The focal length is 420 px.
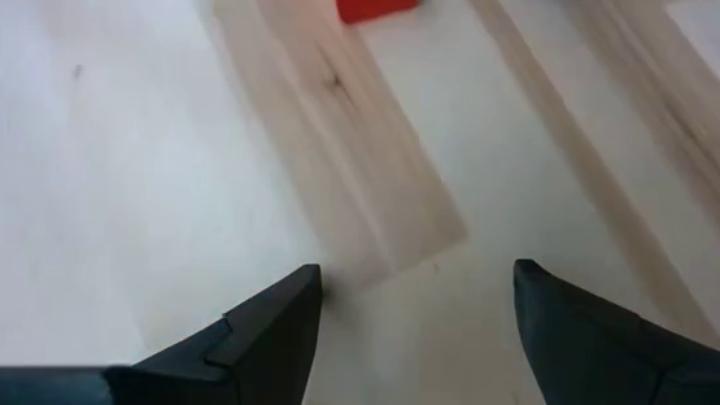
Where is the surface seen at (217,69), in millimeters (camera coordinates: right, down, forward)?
(-37, -35, 113)

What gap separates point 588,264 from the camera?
0.296 ft

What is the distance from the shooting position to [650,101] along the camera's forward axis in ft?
0.330

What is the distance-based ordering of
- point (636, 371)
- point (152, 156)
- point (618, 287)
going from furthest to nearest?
point (152, 156) → point (618, 287) → point (636, 371)

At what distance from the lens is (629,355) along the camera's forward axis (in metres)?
0.062

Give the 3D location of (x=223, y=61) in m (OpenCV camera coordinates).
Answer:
(-0.036, -0.037, 0.113)

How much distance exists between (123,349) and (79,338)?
0.011 metres

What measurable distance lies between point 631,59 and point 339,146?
3.08 inches

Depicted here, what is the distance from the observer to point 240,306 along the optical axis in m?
0.079

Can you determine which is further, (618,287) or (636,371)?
(618,287)

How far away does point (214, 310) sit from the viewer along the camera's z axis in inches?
3.83

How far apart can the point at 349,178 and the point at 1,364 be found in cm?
9.0

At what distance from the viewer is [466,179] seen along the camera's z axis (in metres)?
0.097

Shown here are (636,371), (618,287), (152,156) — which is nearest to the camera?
(636,371)

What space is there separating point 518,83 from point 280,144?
0.203 feet

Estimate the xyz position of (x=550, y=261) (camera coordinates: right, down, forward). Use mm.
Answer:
(43, 13, 91)

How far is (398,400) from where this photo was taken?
93 mm

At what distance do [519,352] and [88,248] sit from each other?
103mm

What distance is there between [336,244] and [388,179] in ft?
0.066

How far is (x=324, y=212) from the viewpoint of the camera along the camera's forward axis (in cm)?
10.4

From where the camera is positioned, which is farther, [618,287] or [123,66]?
[123,66]

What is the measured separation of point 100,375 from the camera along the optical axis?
1.40 inches

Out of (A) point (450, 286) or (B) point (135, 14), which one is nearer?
(A) point (450, 286)
